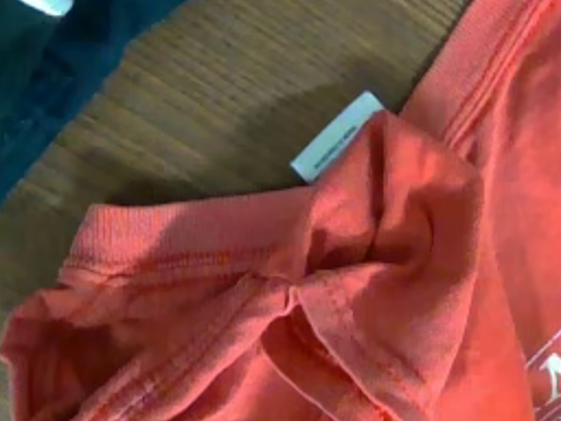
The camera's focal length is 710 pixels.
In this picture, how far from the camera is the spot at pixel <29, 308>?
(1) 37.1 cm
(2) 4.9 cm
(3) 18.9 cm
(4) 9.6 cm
3
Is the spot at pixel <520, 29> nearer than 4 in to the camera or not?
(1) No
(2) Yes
1
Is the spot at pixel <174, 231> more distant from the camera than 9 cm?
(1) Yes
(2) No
1
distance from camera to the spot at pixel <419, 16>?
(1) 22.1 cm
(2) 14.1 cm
1
